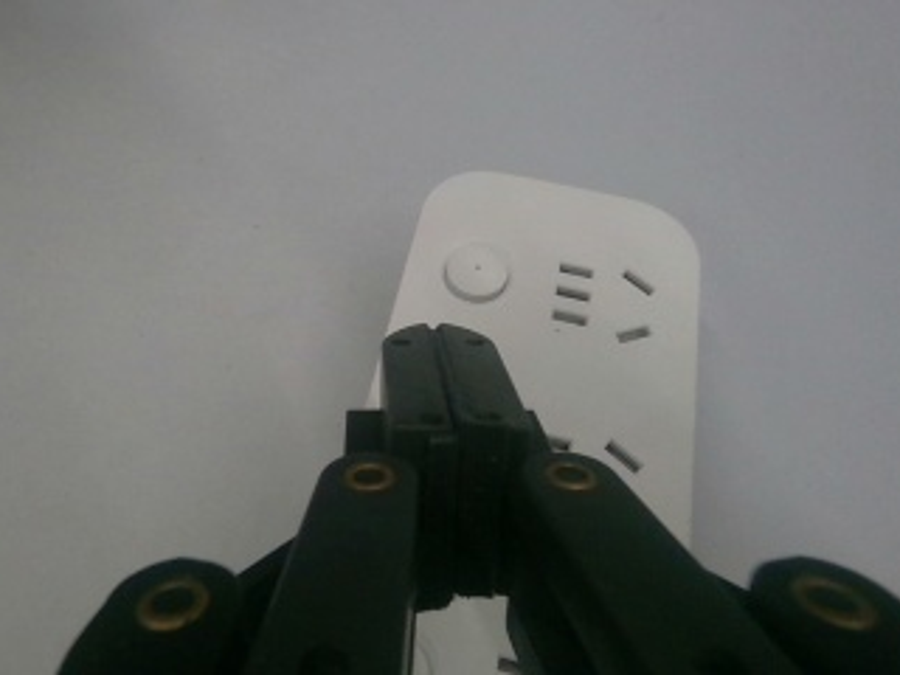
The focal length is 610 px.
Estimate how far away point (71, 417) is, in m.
0.158
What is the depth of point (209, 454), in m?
0.154
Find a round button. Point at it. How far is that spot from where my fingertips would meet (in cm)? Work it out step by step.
Where the fingertips would meet: at (415, 372), depth ~ 11.2 cm
Round button: at (476, 274), depth ~ 13.9 cm
Forward = object depth - fingertip depth = 13.9 - 11.2 = 2.7 cm
Right of the fingertips ~ 1.6 cm
Down from the fingertips ~ -2.1 cm
Straight-line distance = sqrt(forward**2 + right**2 + down**2) = sqrt(2.7**2 + 1.6**2 + (-2.1)**2) = 3.8 cm
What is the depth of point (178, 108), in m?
0.207
